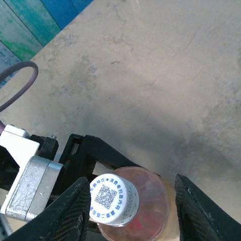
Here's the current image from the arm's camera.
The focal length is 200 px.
how far left right up down to get on the printed cap seen at [113, 199]
(A) left: 11 mm / down: 24 mm
(B) left: 11 mm / up: 24 mm
Answer: (A)
remaining gripper advance to the printed cap seen at [113, 199]? No need to be exact.
Answer: 12 mm
